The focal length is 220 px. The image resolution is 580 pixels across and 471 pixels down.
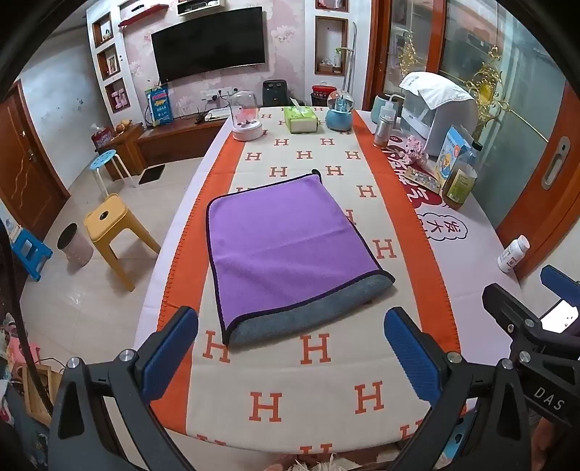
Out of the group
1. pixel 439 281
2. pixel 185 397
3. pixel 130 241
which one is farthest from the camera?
pixel 130 241

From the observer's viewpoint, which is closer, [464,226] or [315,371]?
[315,371]

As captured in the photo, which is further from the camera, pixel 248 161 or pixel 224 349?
pixel 248 161

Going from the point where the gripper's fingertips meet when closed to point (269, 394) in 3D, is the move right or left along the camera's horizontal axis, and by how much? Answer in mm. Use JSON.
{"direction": "left", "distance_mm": 28}

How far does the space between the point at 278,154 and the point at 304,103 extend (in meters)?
1.729

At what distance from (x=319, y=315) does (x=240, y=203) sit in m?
0.300

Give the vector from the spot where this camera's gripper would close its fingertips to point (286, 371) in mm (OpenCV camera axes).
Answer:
(-3, 149, 157)

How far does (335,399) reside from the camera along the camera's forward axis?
0.259 metres

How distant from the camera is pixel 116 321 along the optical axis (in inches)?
41.13

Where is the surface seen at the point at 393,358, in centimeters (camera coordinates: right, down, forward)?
(16.4, 17.7, 28.9)

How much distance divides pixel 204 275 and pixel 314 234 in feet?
0.736

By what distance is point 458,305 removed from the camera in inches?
13.02

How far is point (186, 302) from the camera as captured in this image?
35.3cm

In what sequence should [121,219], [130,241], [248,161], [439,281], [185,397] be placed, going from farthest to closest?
[130,241] > [121,219] > [248,161] > [439,281] > [185,397]

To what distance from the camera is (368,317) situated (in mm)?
334

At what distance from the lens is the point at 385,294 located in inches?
14.09

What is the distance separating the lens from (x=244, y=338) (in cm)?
30.2

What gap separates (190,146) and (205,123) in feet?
0.980

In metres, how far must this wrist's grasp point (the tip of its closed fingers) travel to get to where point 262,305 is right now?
0.229

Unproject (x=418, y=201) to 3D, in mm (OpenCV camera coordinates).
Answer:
(336, -115, 503)

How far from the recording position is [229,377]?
0.921 ft

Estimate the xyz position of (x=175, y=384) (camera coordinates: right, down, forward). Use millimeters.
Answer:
(-177, 217, 266)

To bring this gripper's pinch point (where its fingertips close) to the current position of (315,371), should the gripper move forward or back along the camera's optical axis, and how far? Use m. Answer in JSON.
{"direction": "forward", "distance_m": 0.157}

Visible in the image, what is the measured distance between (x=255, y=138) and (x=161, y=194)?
1.447 m

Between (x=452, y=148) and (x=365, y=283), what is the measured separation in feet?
1.626

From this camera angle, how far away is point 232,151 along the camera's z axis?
2.127ft

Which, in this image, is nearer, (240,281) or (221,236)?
(240,281)
